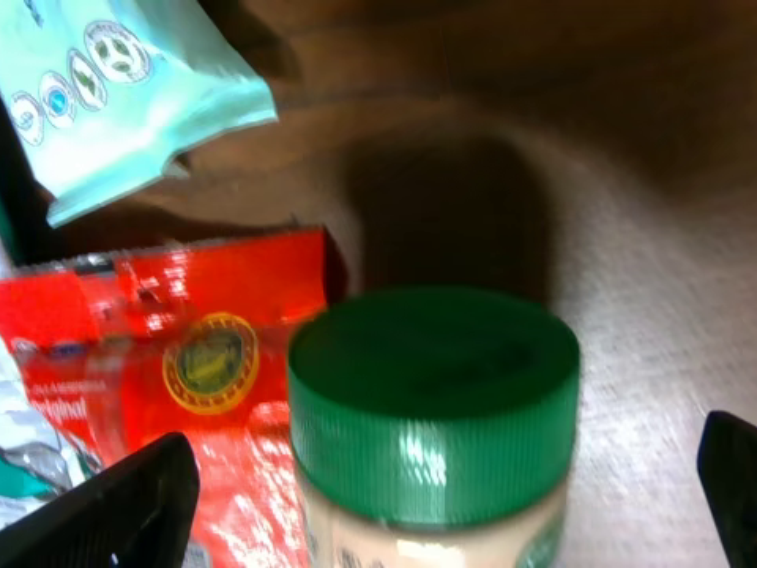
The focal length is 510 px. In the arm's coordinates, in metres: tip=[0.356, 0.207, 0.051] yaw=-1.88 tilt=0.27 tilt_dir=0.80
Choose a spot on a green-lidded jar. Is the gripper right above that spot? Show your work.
Green-lidded jar: at (432, 393)
Going straight down, the gripper lands at: (434, 469)
Gap right in the picture ≈ -0.001 m
Gap up in the picture ≈ 0.014 m
Picture right, in the arm's axes = (cos(yaw), sin(yaw)) = (cos(-1.88), sin(-1.88)) = (-0.304, -0.953)
Picture up, in the arm's axes = (-sin(yaw), cos(yaw)) = (0.953, -0.304)
Move = gap right × picture right + gap up × picture up = -0.001 × (-0.304, -0.953) + 0.014 × (0.953, -0.304) = (0.014, -0.003) m
New position = tip + move = (0.356, 0.207) + (0.014, -0.003) = (0.370, 0.204) m
Length of the move = √(0.014² + (-0.003)²) = 0.014 m
Lined up (within 0.02 m)? 0.014 < 0.02, so yes
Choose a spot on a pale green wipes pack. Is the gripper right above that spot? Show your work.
Pale green wipes pack: at (109, 79)
Going straight down, the gripper lands at: (434, 469)
Gap right in the picture ≈ -0.085 m
Gap up in the picture ≈ 0.071 m
Picture right, in the arm's axes = (cos(yaw), sin(yaw)) = (cos(-1.88), sin(-1.88)) = (-0.304, -0.953)
Picture up, in the arm's axes = (-sin(yaw), cos(yaw)) = (0.953, -0.304)
Move = gap right × picture right + gap up × picture up = -0.085 × (-0.304, -0.953) + 0.071 × (0.953, -0.304) = (0.094, 0.059) m
New position = tip + move = (0.356, 0.207) + (0.094, 0.059) = (0.450, 0.266) m
Length of the move = √(0.094² + 0.059²) = 0.111 m
Lined up (within 0.02 m)? 0.111 ≥ 0.02, so no
